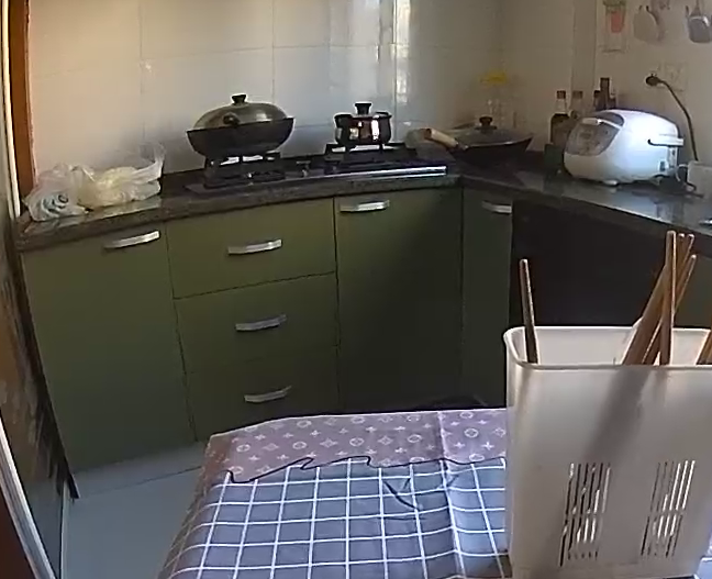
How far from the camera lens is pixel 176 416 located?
1915 millimetres

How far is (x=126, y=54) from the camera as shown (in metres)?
2.101

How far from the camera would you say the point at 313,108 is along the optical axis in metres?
2.360

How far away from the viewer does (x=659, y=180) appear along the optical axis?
1794 mm

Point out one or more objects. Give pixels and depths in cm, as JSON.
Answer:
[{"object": "stove", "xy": [299, 162], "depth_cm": 217.5}]

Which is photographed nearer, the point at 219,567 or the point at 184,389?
the point at 219,567

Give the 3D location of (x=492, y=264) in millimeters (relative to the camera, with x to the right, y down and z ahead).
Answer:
(388, -78, 1928)

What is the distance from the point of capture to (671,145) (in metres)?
1.760

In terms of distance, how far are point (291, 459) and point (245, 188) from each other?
140.6cm

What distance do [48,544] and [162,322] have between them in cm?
67.1

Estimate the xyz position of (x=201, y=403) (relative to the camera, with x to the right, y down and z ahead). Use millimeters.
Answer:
(-457, 317, 1937)

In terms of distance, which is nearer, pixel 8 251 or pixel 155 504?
pixel 8 251

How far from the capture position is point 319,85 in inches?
92.43

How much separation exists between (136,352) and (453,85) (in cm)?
151.1

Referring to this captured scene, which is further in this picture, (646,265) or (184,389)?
(184,389)

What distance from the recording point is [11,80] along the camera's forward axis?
1.855m

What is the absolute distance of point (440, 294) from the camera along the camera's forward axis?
2.109 m

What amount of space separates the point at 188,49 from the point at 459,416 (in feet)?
6.347
